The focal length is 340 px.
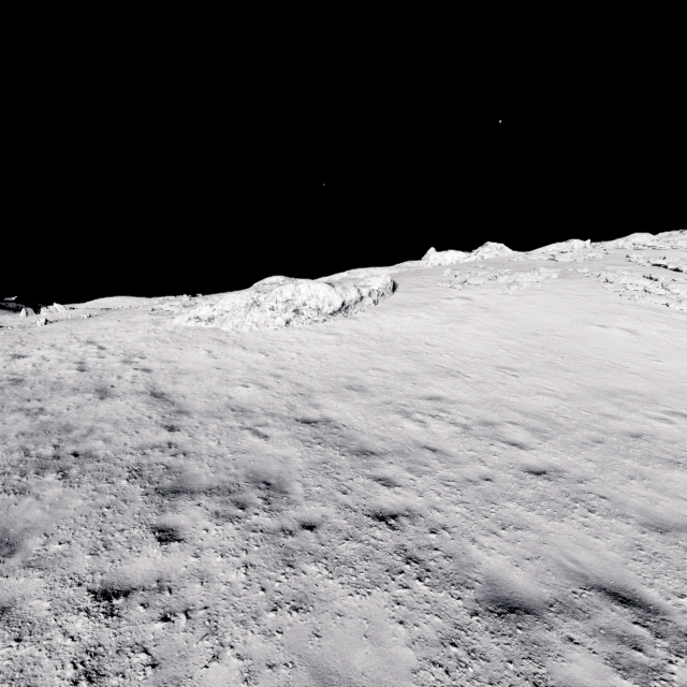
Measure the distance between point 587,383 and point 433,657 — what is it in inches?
486

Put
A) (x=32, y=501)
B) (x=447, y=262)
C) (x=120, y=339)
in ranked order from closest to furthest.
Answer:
1. (x=32, y=501)
2. (x=120, y=339)
3. (x=447, y=262)

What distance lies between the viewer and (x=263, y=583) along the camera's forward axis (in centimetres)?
476

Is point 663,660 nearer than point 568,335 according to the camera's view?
Yes

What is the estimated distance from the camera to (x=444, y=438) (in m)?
9.23

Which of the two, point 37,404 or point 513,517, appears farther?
point 37,404

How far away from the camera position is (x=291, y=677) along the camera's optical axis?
3.68 meters

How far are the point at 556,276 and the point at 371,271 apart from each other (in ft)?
54.8

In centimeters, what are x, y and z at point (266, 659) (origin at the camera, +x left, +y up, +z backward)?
(86, -353, -383)

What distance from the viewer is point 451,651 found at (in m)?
4.04

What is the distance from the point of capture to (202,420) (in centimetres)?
978

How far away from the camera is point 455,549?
5.61 metres

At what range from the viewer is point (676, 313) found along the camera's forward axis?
1950 cm

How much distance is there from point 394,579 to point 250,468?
3813 mm

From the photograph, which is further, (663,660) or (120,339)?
(120,339)

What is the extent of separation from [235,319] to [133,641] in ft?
59.1

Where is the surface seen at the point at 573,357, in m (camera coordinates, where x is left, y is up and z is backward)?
(-10.13, -0.64, -15.11)

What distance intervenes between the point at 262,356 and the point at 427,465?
1016 cm

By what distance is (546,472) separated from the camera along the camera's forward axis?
314 inches

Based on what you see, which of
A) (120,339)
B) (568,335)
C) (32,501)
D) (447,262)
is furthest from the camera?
(447,262)

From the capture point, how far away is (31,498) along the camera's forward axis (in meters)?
6.24

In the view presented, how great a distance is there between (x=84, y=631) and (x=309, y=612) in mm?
2626

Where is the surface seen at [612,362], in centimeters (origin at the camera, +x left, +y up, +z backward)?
(-1149, -80, -1468)
